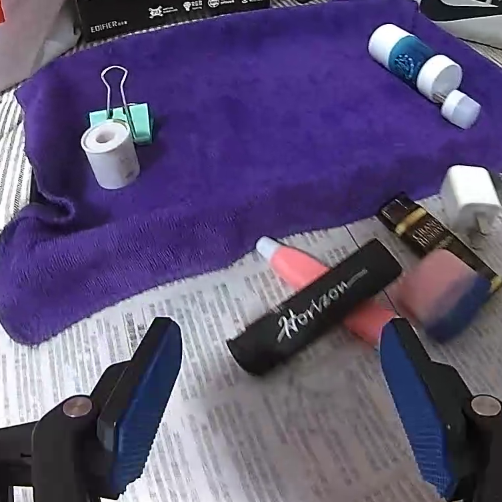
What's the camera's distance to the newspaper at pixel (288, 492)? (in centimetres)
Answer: Estimated at 12.9 cm.
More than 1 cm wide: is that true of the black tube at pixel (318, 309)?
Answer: yes
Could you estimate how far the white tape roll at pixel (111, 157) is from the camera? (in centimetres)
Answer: 21.2 cm, roughly.
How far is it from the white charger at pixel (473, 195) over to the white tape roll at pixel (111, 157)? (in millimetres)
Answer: Close to 197 mm.
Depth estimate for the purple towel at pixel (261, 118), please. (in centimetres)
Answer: It's roughly 27.1 cm from the lens.
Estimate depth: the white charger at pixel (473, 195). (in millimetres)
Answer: About 199 mm.
